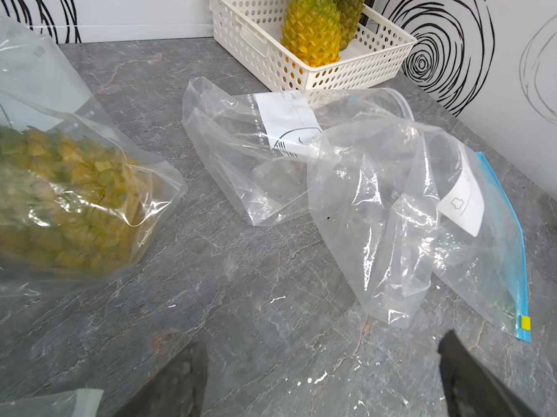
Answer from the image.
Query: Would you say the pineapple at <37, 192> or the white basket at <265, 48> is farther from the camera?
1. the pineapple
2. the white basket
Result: 2
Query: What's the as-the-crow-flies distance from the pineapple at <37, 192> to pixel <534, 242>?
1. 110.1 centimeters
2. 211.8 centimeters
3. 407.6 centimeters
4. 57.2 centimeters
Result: 4
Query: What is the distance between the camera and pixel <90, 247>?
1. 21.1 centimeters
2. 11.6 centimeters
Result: 1
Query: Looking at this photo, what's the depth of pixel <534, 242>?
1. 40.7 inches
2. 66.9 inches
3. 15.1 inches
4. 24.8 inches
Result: 3
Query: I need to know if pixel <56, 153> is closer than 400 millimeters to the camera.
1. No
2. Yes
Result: 2
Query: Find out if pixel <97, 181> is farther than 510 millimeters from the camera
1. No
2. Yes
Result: 1
